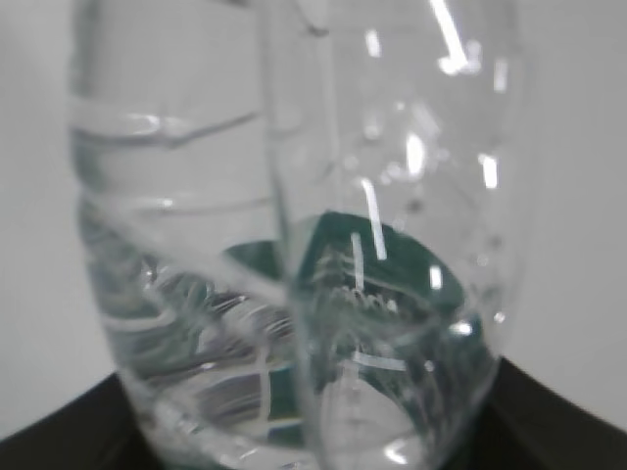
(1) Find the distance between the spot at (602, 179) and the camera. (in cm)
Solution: Roughly 25.6cm
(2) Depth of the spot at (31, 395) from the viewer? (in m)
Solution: Roughly 0.247m
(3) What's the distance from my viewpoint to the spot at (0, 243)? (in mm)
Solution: Roughly 235mm
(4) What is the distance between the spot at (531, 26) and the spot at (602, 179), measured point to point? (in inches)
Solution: Roughly 3.9in
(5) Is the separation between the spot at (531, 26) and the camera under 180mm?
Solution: No
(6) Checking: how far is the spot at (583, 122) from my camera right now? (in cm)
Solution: Roughly 26.4cm
